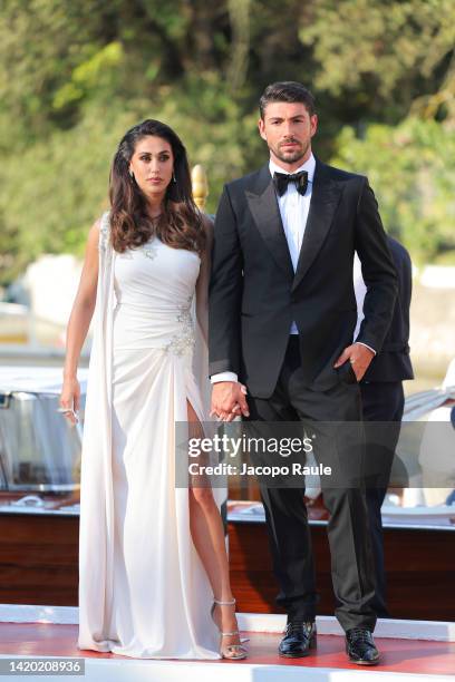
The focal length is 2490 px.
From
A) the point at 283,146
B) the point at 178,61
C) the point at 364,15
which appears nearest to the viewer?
the point at 283,146

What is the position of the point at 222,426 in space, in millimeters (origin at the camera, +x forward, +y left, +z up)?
(8469, 17, -290)

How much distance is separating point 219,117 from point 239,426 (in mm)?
36571

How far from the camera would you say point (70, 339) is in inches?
305

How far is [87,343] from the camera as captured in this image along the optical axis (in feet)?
120

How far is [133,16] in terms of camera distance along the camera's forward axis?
4509 cm

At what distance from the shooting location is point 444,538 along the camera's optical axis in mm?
8164

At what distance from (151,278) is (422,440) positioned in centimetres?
194

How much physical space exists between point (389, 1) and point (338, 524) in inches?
1299

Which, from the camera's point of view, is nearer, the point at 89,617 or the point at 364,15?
the point at 89,617

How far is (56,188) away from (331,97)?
5.44 metres

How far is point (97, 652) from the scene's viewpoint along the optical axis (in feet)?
24.9

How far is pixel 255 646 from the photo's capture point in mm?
7754

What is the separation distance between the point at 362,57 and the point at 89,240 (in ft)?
108

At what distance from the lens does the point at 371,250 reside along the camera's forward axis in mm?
7402

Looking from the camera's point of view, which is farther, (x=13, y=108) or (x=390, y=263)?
(x=13, y=108)

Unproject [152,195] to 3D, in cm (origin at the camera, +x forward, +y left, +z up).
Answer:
(760, 23, 44)

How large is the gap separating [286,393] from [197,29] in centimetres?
3823

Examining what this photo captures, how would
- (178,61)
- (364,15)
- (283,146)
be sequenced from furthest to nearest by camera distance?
(178,61) > (364,15) > (283,146)

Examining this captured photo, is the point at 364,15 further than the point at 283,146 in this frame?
Yes

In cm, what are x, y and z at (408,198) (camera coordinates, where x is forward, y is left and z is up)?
(4122, -300, 235)

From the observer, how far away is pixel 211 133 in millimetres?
43594

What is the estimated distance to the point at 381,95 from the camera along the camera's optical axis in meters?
44.2
